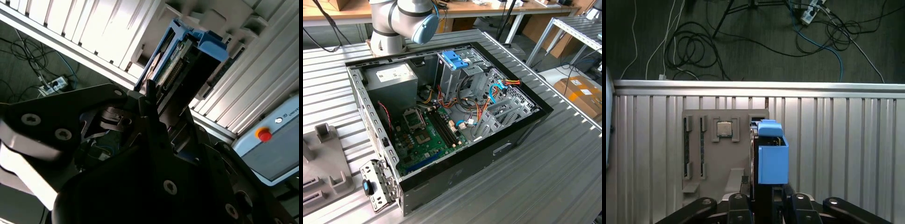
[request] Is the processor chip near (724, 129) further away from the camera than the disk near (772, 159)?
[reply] Yes.
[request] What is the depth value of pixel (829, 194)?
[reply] Roughly 453 millimetres.
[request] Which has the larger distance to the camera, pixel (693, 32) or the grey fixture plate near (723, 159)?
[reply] Pixel (693, 32).
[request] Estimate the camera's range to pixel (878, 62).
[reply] Roughly 1303 millimetres.
